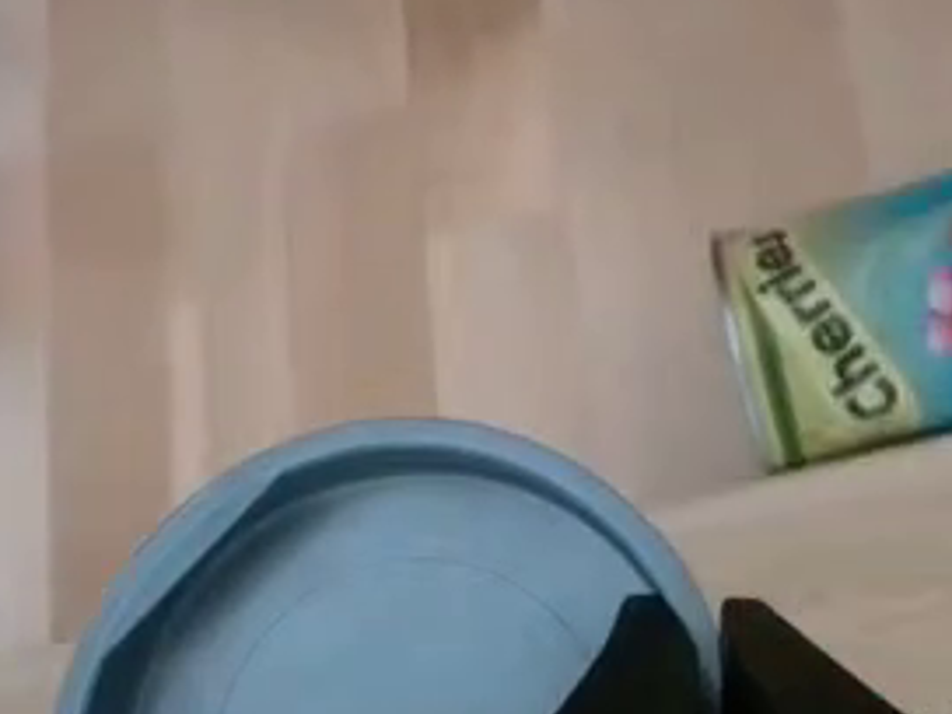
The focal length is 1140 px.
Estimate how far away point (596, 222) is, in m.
0.35
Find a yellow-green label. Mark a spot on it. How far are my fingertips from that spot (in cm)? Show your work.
Where the fingertips would meet: pixel (692, 644), depth: about 11.0 cm
Yellow-green label: pixel (838, 404), depth: about 26.8 cm
Ahead = object depth - fingertip depth = 26.8 - 11.0 = 15.8 cm
Right of the fingertips: about 4.9 cm
Down from the fingertips: about -2.9 cm
Total distance = sqrt(ahead^2 + right^2 + down^2) = sqrt(15.8^2 + 4.9^2 + (-2.9)^2) = 16.8 cm
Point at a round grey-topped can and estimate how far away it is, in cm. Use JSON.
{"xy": [362, 607], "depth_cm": 11.6}
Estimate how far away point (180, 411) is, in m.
0.38
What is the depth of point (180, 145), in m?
0.40
